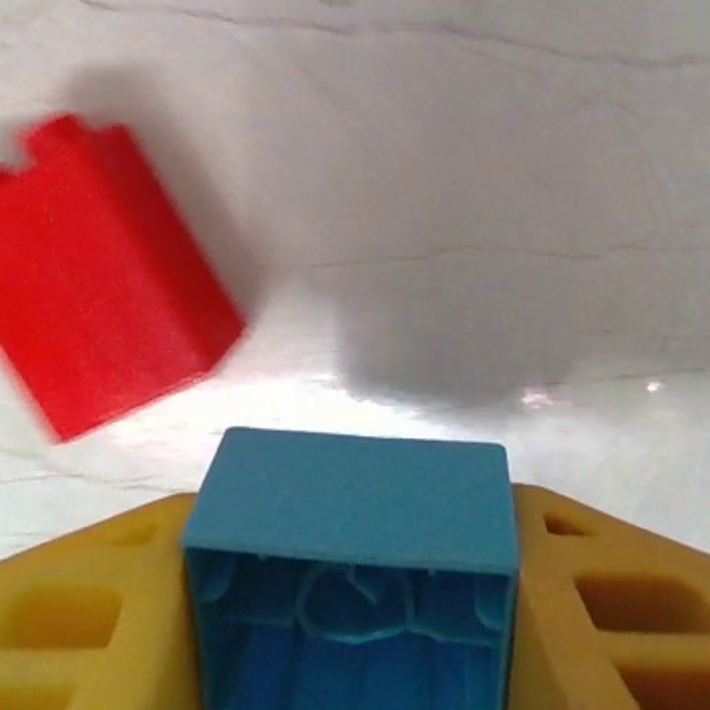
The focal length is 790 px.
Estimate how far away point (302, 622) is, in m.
0.079
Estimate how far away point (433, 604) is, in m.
0.078
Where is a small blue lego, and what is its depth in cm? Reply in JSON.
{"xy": [350, 503], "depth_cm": 7.8}
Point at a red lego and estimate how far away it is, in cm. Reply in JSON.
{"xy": [85, 274], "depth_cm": 11.1}
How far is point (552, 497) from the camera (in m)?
0.087
